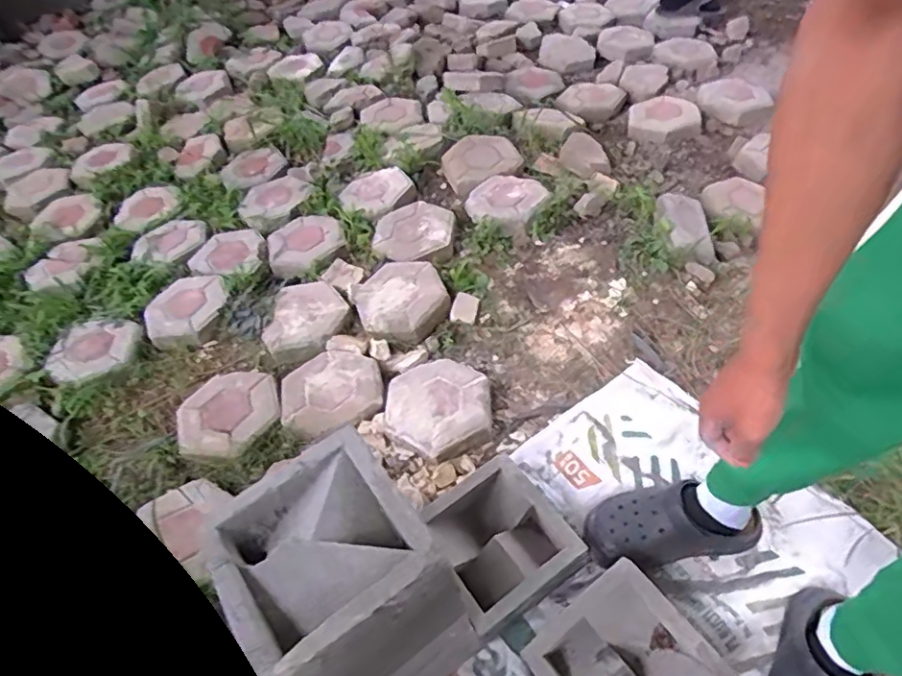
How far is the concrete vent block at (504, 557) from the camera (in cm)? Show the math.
Opposite edges: (453, 487), (540, 600)
Physical span: about 22.3 cm
Span in pixels = sqrt((540 - 453)^2 + (600 - 487)^2) = 143 px
Focal length: about 560 px
Depth = focal length * physical span / span in pixels = 560 * 22.3 / 143 = 87.3 cm
